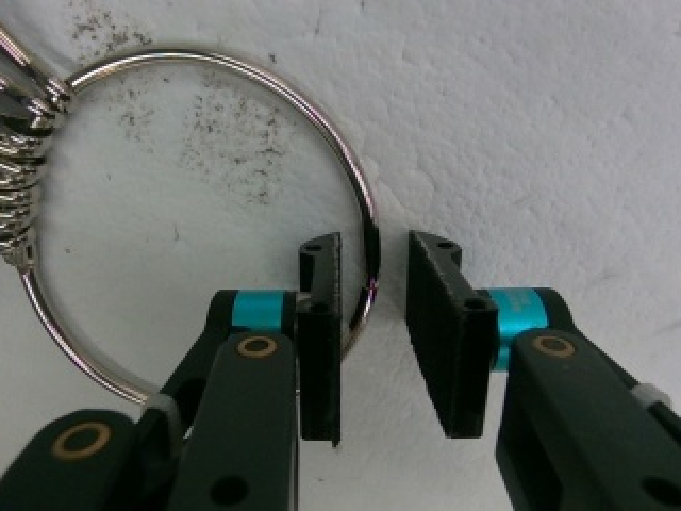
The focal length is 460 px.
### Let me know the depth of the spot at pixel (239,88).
I'd estimate 9.5 cm.

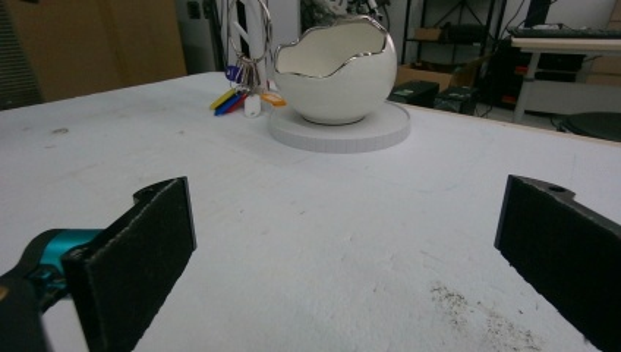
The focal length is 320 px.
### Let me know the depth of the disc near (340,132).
I'd estimate 32.3 cm.

